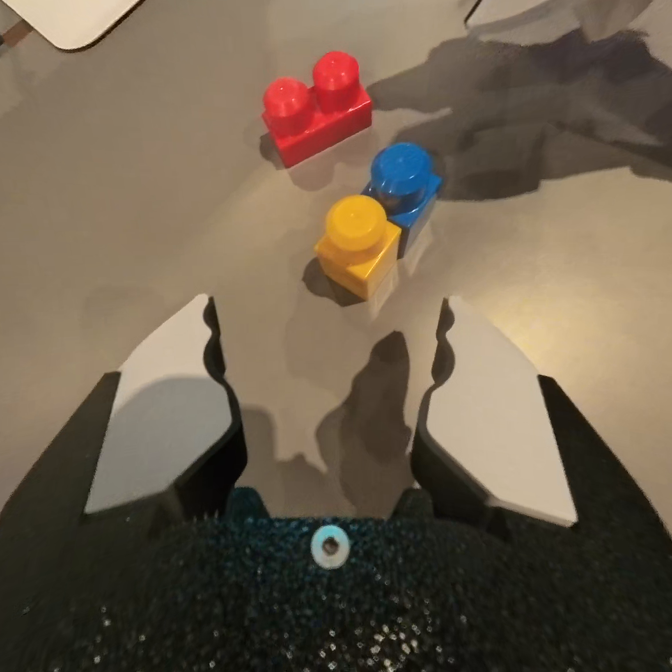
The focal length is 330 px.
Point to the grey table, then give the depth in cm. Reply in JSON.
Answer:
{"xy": [103, 221], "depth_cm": 22.3}

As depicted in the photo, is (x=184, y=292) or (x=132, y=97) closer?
(x=184, y=292)

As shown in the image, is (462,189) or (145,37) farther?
(145,37)

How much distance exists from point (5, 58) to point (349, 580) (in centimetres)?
44.9

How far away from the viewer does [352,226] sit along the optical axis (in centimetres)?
14.0

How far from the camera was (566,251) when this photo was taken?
18.6 centimetres

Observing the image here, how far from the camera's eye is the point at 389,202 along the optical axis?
0.152 metres

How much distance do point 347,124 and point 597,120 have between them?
151mm

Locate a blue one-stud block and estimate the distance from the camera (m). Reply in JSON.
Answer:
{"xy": [402, 187], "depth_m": 0.143}

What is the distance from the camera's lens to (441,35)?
0.219 metres

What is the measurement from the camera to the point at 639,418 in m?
0.169

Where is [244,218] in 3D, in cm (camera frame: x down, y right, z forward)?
(-7.8, -6.0, 21.2)

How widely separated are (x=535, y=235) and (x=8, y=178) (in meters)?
0.373

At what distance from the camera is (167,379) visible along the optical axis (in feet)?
0.274

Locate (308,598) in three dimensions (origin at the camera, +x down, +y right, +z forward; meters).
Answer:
(0.035, -0.004, 0.047)

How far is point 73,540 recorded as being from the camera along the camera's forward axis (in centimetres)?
5.4

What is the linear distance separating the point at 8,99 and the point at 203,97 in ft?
0.567

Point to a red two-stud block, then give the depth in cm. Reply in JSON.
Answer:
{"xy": [316, 111], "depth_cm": 19.8}

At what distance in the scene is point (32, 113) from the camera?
0.812 ft

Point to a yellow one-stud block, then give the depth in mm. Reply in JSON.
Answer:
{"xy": [355, 247], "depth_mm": 142}

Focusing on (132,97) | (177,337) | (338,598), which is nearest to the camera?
(338,598)
